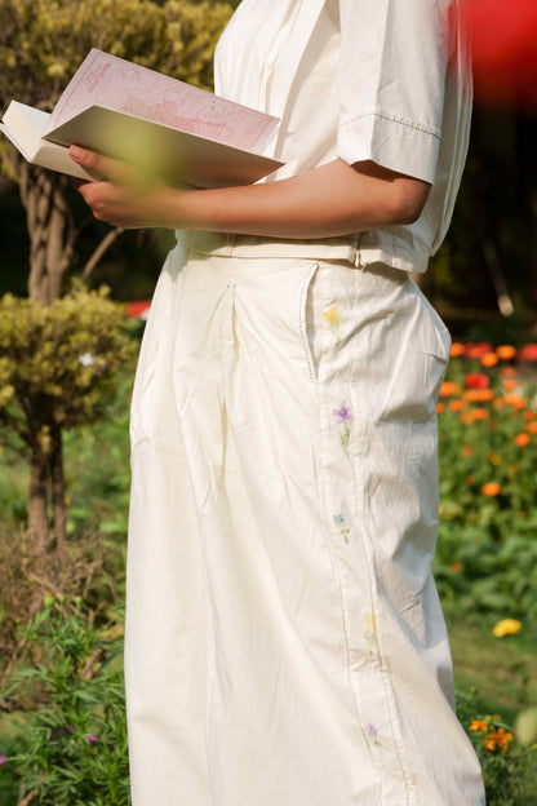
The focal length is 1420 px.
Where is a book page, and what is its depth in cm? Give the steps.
Location: (159, 101)
Edge pixels: (71, 80), (273, 129)
Size in pixels = sqrt((273 - 71)**2 + (129 - 80)**2) = 208 px
True size ~ 20.0 cm
Distance = focal length * true size / size in pixels = 1420 * 20.0 / 208 = 136.5 cm
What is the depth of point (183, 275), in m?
1.546
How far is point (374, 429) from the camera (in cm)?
141.2
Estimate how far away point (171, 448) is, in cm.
152.1
